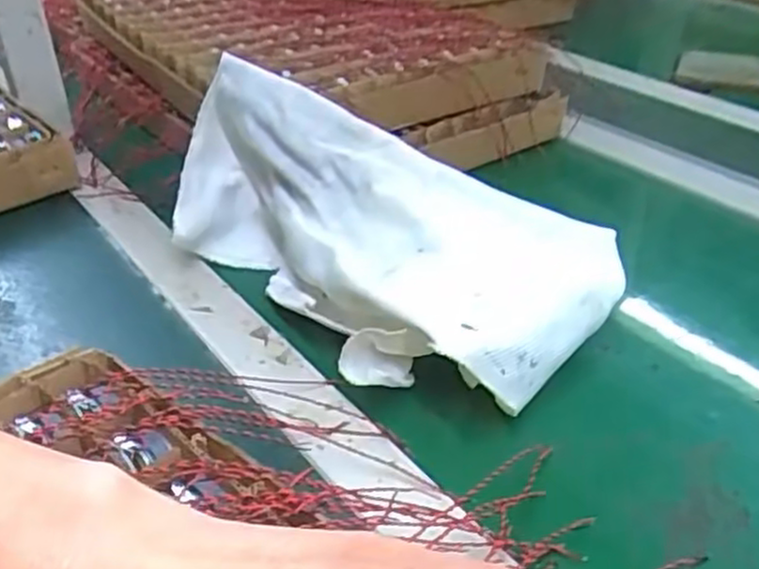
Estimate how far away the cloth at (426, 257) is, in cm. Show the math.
Opposite edges: (191, 134), (602, 324)
Real size ~ 27.5 cm
Apparent size = sqrt((602 - 191)**2 + (324 - 134)**2) = 453 px
Focal length ~ 750 px
Depth = focal length * real size / apparent size = 750 * 27.5 / 453 = 45.5 cm
